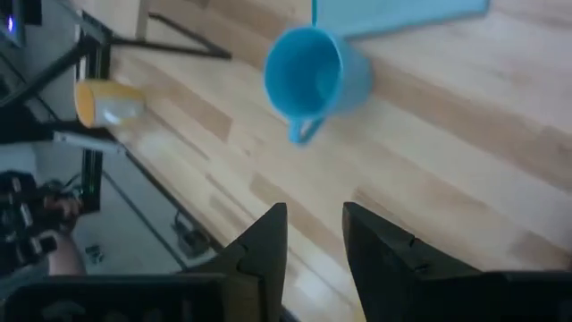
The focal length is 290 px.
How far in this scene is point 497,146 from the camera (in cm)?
27.2

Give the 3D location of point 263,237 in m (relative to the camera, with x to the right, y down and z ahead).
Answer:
(-0.006, 0.019, 0.075)

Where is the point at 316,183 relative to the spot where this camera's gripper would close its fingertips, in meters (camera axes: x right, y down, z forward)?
(0.031, 0.011, 0.288)

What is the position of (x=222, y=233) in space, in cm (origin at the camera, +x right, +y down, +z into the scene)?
(-12.0, 13.3, 53.8)

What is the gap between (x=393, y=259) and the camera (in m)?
0.066

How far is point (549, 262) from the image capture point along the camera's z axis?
0.266 m

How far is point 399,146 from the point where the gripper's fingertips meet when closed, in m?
0.247

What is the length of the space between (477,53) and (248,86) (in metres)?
0.290

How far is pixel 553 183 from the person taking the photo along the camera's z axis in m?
0.253

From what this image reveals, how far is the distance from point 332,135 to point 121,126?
559 millimetres

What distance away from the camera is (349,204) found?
0.104 metres

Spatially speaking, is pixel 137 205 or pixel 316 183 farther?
pixel 137 205

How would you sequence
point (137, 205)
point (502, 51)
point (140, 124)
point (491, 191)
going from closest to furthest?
1. point (502, 51)
2. point (491, 191)
3. point (140, 124)
4. point (137, 205)

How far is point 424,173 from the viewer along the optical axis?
0.314 meters

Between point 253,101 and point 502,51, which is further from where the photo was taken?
point 253,101

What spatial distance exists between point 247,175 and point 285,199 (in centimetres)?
8.0

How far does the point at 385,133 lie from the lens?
13.04 inches

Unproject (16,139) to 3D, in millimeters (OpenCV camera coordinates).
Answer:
(-585, -50, 622)

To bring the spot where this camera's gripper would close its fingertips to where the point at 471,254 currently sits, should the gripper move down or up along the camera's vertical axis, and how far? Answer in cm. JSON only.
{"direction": "down", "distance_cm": 7.8}

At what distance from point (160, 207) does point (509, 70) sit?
64.9 centimetres

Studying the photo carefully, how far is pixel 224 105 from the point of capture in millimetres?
472

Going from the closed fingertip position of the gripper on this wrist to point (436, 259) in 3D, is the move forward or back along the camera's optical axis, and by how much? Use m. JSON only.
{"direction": "back", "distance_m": 0.045}

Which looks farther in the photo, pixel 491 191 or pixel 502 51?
pixel 491 191

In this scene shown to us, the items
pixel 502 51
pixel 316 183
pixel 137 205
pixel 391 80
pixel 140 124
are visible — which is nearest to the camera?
pixel 502 51

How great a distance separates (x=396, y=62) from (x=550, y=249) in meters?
0.229

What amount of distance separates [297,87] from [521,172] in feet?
0.772

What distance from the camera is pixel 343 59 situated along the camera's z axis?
0.813 feet
